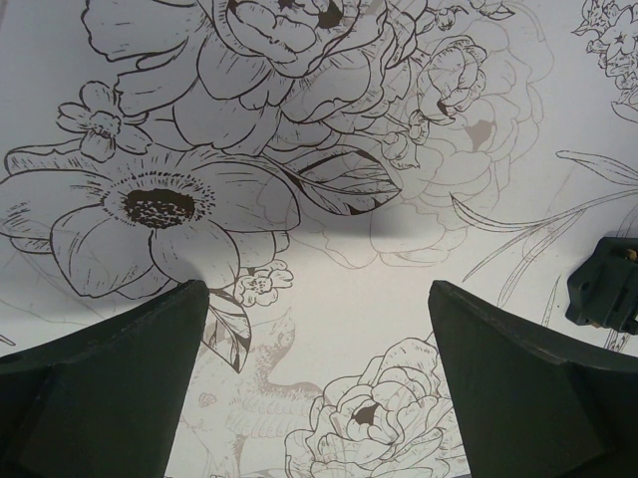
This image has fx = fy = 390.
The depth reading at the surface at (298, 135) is 14.1 centimeters.
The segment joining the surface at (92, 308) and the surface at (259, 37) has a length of 11.3 centimeters.
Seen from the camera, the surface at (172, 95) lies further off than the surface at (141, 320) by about 2.2 centimeters.
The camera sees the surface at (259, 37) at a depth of 12.4 centimeters.
